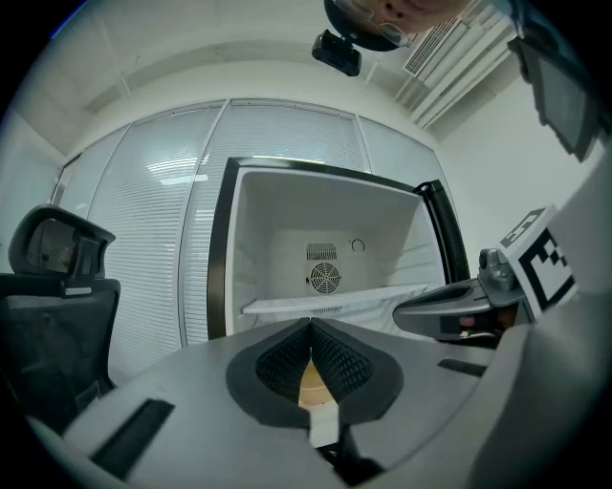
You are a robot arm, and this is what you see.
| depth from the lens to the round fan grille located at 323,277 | 15.2 inches. |
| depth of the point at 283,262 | 14.7 inches. |
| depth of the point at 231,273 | 5.9 inches. |
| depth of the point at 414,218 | 11.4 inches. |
